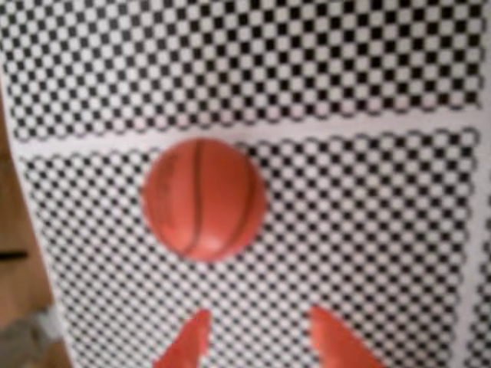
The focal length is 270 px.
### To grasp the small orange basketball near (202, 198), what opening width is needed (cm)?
5.4 cm.

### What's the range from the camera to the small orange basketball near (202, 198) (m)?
0.107 m.

